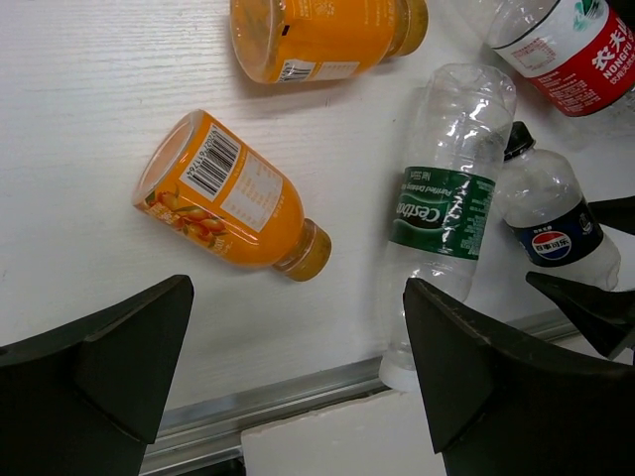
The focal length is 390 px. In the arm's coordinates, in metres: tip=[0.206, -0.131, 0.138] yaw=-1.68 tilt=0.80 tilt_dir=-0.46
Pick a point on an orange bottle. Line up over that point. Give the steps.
Orange bottle: pixel (208, 185)
Going straight down, the gripper lands at: (258, 254)
Error right in the image ≈ -0.027 m
Error up in the image ≈ 0.038 m
Image right, in the arm's axes = (cos(yaw), sin(yaw)) = (cos(-1.68), sin(-1.68)) = (-0.109, -0.994)
Image up, in the arm's axes = (-sin(yaw), cos(yaw)) = (0.994, -0.109)
Move = error right × image right + error up × image up = -0.027 × (-0.109, -0.994) + 0.038 × (0.994, -0.109) = (0.041, 0.023) m
New position = tip + move = (0.206, -0.131) + (0.041, 0.023) = (0.247, -0.108) m
Length of the move = √(0.041² + 0.023²) = 0.047 m
Lined up before the move (within 0.02 m)? 0.047 ≥ 0.02, so no
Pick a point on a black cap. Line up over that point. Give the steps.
Black cap: pixel (521, 141)
Going straight down, the gripper lands at: (258, 254)
Error right in the image ≈ 0.206 m
Error up in the image ≈ 0.071 m
Image right, in the arm's axes = (cos(yaw), sin(yaw)) = (cos(-1.68), sin(-1.68)) = (-0.109, -0.994)
Image up, in the arm's axes = (-sin(yaw), cos(yaw)) = (0.994, -0.109)
Move = error right × image right + error up × image up = 0.206 × (-0.109, -0.994) + 0.071 × (0.994, -0.109) = (0.048, -0.213) m
New position = tip + move = (0.206, -0.131) + (0.048, -0.213) = (0.254, -0.344) m
Length of the move = √(0.048² + (-0.213)²) = 0.218 m
Lined up before the move (within 0.02 m)? 0.218 ≥ 0.02, so no
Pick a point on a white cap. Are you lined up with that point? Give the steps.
White cap: pixel (400, 379)
Going straight down, the gripper lands at: (258, 254)
Error right in the image ≈ 0.109 m
Error up in the image ≈ -0.106 m
Image right, in the arm's axes = (cos(yaw), sin(yaw)) = (cos(-1.68), sin(-1.68)) = (-0.109, -0.994)
Image up, in the arm's axes = (-sin(yaw), cos(yaw)) = (0.994, -0.109)
Move = error right × image right + error up × image up = 0.109 × (-0.109, -0.994) + (-0.106) × (0.994, -0.109) = (-0.117, -0.097) m
New position = tip + move = (0.206, -0.131) + (-0.117, -0.097) = (0.089, -0.228) m
Length of the move = √((-0.117)² + (-0.097)²) = 0.152 m
Lined up (within 0.02 m)? 0.152 ≥ 0.02, so no
